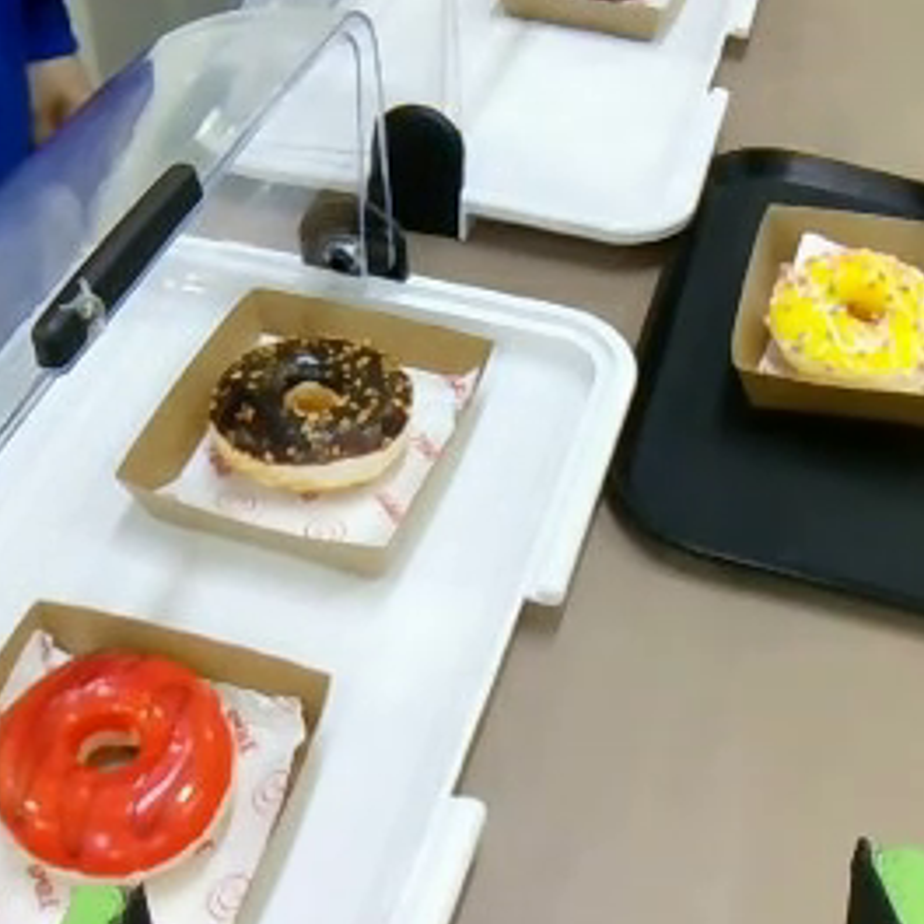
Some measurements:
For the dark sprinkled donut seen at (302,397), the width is 0.092 meters.
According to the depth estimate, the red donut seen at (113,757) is 0.458 meters from the camera.
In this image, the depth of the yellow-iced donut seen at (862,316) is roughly 0.592 meters.
